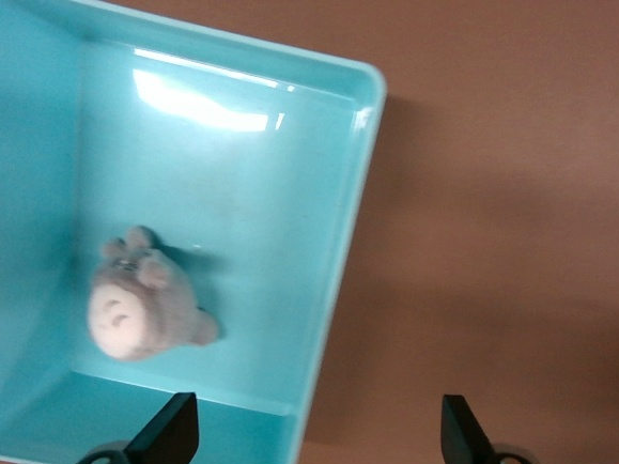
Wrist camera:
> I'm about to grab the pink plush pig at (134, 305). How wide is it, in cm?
8.3
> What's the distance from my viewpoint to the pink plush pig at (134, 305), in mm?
295
